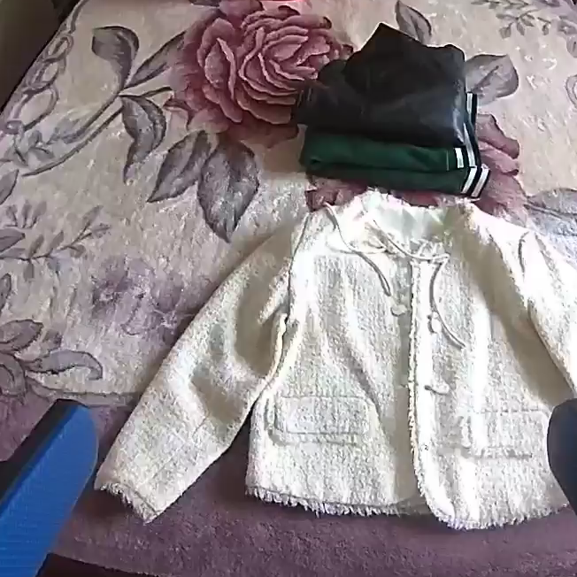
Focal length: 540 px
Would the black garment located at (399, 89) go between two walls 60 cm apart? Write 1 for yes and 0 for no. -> 1
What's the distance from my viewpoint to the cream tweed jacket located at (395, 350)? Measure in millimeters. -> 758
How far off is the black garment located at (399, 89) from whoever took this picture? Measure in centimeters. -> 88.1
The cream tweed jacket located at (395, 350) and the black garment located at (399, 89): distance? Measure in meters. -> 0.428
